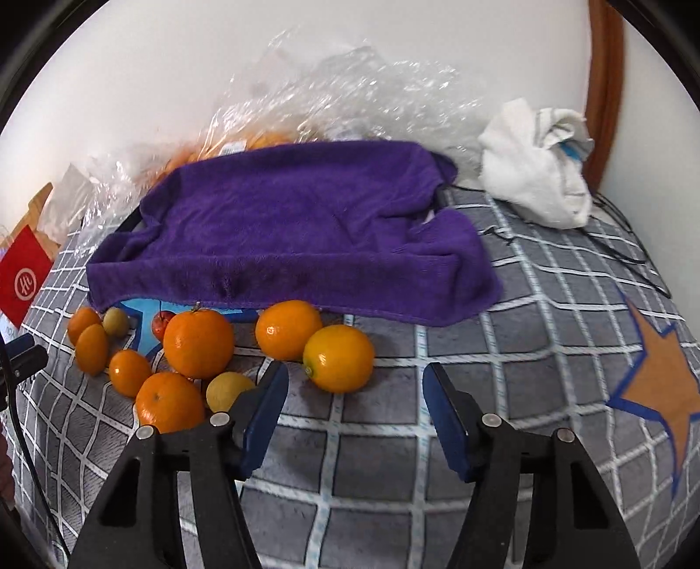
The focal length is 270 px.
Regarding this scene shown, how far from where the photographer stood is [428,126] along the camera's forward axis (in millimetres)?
320

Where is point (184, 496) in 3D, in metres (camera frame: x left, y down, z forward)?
(0.087, 0.101, 0.088)

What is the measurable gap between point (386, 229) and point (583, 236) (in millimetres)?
229

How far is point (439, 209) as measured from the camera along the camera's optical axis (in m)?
0.190

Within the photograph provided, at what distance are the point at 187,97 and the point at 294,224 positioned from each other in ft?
1.416

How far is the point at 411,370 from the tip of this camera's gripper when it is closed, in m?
0.029

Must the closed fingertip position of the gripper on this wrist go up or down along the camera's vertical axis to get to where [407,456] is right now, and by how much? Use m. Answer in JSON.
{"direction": "down", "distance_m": 0.036}

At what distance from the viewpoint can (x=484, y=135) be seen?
26.3cm

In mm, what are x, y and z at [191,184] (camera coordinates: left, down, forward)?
(220, -152, 289)

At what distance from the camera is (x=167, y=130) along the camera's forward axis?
0.373m

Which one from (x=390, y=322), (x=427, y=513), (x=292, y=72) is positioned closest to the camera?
(x=427, y=513)

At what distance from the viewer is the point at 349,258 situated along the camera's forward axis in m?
0.143

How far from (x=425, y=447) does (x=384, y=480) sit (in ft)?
0.081

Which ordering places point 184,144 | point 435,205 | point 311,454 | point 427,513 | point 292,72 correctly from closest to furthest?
point 427,513 → point 311,454 → point 435,205 → point 292,72 → point 184,144

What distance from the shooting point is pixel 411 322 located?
0.509ft

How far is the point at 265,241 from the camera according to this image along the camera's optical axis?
0.207m

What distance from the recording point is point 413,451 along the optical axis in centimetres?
10.8

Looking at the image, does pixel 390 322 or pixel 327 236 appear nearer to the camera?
pixel 390 322

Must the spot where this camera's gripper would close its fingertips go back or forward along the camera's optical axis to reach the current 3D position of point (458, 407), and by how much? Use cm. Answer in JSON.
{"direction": "back", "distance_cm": 4.9}

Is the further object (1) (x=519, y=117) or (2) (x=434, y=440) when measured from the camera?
(1) (x=519, y=117)

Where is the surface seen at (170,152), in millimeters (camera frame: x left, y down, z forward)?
(313, -245, 324)

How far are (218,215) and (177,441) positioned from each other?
9.44 inches

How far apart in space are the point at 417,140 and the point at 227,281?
31.5cm

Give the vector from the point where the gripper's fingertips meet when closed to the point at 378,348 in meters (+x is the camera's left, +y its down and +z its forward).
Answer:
(-0.011, -0.009, 0.017)

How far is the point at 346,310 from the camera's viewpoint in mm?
160

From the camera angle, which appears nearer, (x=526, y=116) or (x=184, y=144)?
(x=526, y=116)

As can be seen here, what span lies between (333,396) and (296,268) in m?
0.072
